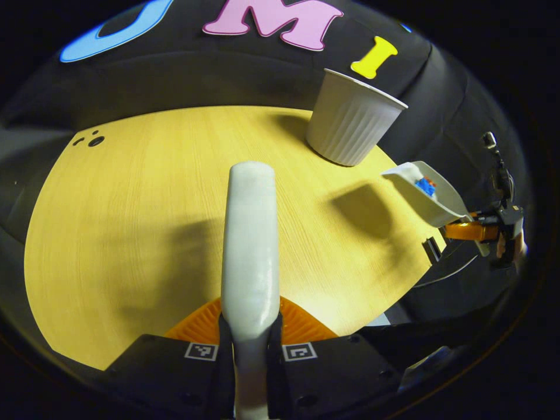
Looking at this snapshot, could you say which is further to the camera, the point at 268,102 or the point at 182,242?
the point at 268,102

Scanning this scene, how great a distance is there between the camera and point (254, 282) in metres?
0.11

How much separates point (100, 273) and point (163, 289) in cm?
10.8

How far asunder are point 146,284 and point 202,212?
5.95 inches

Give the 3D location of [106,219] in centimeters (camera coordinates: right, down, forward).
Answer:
(-27.7, 1.7, 20.5)

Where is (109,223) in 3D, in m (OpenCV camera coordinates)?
(-0.268, 0.023, 0.204)

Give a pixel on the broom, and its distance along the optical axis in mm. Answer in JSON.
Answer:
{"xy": [249, 245], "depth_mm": 118}

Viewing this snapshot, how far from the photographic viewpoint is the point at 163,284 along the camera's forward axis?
0.619ft

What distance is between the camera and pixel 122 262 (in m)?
0.18

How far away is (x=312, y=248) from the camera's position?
0.29 metres

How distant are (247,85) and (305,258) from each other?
558 mm

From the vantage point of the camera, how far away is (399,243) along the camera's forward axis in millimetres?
356

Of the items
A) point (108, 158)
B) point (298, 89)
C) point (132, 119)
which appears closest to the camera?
point (108, 158)

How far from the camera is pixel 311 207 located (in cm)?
34.0

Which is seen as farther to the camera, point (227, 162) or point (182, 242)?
point (227, 162)

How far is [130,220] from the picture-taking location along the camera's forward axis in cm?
22.1

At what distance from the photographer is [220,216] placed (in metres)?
0.28

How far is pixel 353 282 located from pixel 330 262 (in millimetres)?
58
